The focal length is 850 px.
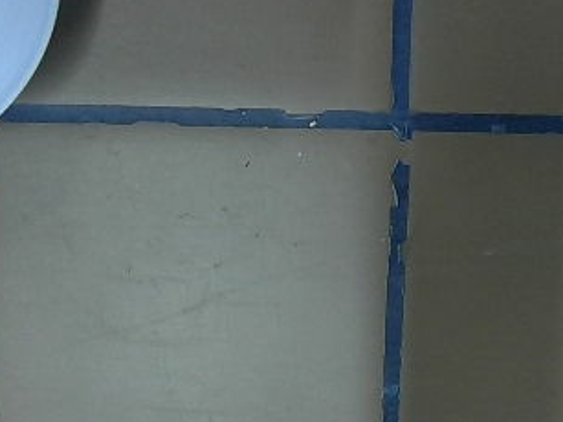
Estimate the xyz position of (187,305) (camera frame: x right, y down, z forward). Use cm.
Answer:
(-5.3, 5.4, 48.6)

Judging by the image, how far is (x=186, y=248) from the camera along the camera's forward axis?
1.576 feet

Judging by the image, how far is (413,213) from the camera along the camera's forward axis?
46.7 cm

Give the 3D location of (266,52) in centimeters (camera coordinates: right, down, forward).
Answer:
(-0.7, -8.3, 45.8)

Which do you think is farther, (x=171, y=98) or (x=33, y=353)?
(x=33, y=353)

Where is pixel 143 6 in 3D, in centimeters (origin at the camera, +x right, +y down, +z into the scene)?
(-7.2, -10.7, 46.0)

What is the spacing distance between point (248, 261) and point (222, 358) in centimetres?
6.0

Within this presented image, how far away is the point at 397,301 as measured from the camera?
476mm

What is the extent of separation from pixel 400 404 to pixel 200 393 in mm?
117

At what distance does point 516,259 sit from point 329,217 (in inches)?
4.21

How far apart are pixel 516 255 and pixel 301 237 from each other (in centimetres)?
12.0

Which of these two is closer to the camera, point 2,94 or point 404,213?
point 2,94

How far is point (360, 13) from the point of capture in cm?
45.1

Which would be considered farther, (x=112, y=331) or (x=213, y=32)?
(x=112, y=331)

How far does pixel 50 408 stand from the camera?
1.651 feet

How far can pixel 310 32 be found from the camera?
17.90 inches

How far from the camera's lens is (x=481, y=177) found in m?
0.46

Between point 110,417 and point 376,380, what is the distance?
158mm

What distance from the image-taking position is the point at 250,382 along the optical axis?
1.612 ft

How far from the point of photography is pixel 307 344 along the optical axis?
48.5 cm

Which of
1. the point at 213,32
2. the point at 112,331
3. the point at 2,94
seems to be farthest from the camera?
the point at 112,331

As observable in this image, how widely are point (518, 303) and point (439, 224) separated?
0.211 ft

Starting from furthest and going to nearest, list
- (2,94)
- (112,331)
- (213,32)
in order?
(112,331)
(213,32)
(2,94)
